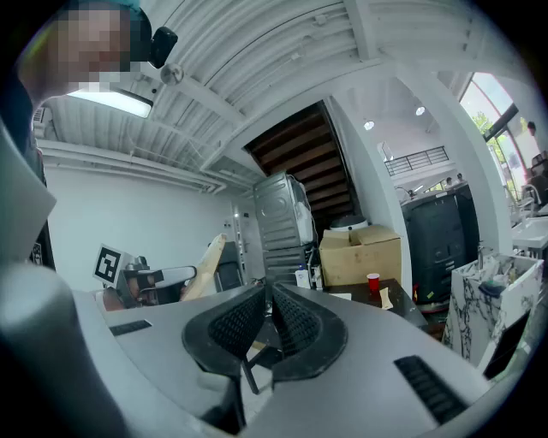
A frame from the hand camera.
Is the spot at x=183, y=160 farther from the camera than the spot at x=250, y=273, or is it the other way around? spot at x=250, y=273
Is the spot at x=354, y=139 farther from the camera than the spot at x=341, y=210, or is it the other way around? spot at x=341, y=210
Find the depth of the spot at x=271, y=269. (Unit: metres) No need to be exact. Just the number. 1.4
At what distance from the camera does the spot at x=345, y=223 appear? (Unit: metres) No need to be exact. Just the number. 1.6
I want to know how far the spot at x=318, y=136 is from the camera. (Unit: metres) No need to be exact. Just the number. 1.6
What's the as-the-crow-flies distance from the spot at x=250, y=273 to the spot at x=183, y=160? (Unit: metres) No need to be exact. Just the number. 2.7
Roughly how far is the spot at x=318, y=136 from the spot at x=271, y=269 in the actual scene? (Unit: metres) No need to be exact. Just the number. 1.8
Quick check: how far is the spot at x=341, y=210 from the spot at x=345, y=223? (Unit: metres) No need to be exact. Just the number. 1.1
